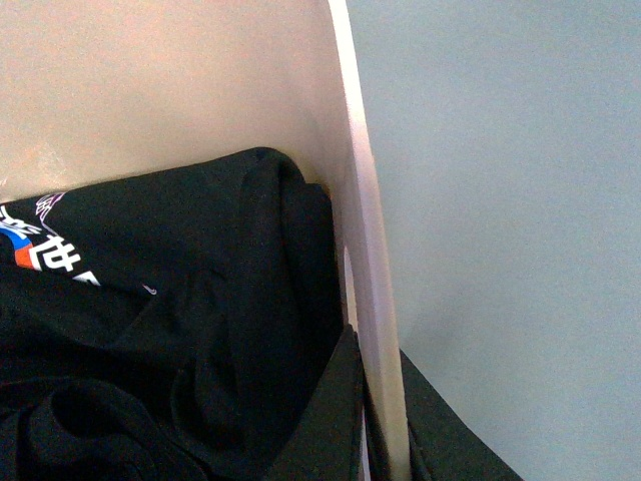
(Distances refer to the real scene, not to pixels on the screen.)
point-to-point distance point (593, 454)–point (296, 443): 0.364 meters
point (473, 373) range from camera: 0.333 meters
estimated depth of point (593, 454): 0.317 meters
